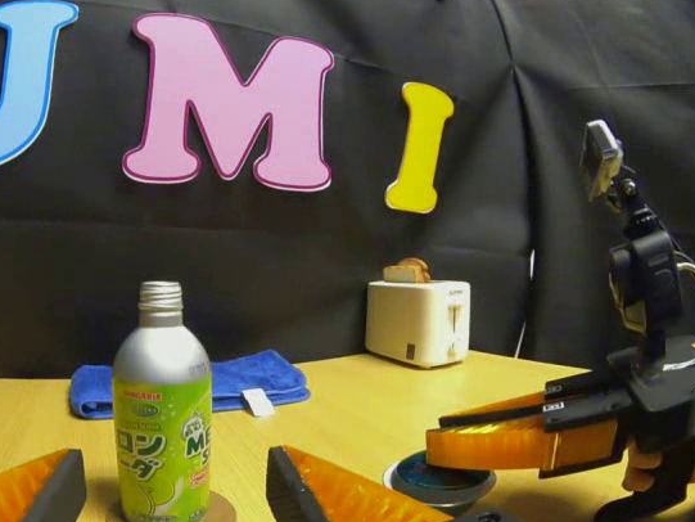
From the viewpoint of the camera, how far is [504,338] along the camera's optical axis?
131.7 cm

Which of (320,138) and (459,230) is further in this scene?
(459,230)

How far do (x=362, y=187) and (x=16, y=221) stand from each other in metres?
0.636

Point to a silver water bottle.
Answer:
[159,406]

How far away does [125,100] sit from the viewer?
1.689ft

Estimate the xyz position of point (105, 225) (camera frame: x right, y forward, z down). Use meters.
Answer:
(-0.341, 0.522, -0.060)

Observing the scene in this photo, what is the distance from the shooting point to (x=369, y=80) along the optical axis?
84.1cm

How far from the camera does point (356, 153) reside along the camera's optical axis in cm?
82.1

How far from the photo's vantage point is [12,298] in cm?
44.3

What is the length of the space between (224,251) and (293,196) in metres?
0.171

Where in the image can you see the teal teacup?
(442, 487)

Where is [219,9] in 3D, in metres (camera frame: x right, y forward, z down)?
(-0.177, 0.596, -0.512)

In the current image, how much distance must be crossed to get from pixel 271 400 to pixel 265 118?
507 millimetres

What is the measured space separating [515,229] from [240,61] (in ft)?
3.309

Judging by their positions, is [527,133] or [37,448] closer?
[37,448]

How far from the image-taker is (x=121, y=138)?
1.704 feet

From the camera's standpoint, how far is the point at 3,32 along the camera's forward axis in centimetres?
36.9

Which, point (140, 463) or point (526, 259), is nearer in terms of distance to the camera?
point (140, 463)

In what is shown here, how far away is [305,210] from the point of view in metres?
0.748
